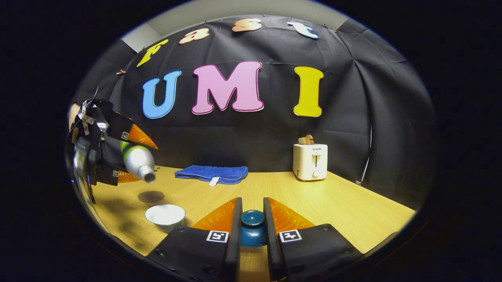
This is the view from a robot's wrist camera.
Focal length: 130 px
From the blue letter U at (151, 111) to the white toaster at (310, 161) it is 947 millimeters.
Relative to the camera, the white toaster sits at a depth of 467 millimeters.
